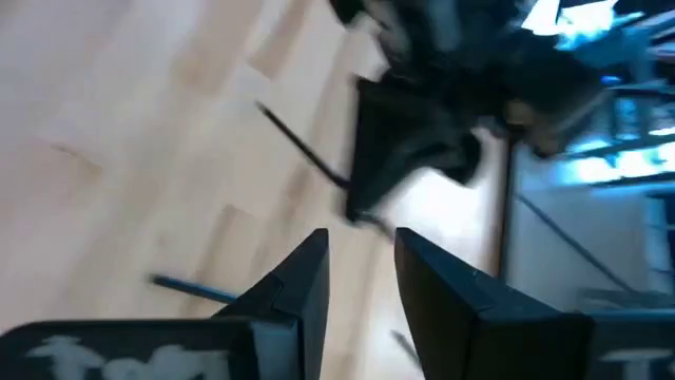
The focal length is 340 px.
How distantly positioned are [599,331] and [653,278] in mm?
5056

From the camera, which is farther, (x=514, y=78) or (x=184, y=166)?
(x=184, y=166)

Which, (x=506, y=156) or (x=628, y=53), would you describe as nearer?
(x=506, y=156)

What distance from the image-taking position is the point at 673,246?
3.79m

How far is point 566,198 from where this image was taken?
2722 millimetres

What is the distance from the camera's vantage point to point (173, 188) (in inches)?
10.28

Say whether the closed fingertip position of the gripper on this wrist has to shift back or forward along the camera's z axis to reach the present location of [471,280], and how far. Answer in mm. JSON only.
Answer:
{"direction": "back", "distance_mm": 38}

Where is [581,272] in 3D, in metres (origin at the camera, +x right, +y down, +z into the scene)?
(1.929, 0.673, 2.662)

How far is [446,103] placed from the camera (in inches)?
7.22

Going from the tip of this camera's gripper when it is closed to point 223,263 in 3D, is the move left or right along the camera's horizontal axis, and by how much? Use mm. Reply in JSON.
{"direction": "left", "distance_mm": 101}

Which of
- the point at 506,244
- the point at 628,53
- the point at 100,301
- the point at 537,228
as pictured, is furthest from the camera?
the point at 628,53

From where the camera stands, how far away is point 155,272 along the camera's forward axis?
0.806 feet

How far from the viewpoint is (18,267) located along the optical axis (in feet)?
0.67

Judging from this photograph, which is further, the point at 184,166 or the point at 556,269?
the point at 556,269

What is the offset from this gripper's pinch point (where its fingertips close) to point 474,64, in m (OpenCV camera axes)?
(0.062, -0.082, 0.070)

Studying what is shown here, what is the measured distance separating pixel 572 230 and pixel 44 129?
322.7 cm

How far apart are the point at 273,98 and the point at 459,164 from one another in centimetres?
18.2

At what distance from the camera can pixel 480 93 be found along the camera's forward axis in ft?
0.62

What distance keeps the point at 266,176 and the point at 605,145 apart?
3342 mm

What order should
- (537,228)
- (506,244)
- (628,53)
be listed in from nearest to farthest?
(506,244)
(537,228)
(628,53)

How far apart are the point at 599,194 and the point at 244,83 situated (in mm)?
3806

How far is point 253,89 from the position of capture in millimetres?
314

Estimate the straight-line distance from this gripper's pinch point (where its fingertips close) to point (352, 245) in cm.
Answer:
25.1

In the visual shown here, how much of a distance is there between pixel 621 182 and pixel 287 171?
12.478ft

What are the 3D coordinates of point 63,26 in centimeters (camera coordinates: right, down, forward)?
(-18.7, -11.0, 23.4)

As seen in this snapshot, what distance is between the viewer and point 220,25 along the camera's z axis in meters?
0.30

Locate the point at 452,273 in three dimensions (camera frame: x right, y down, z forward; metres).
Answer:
(0.025, 0.019, 0.074)
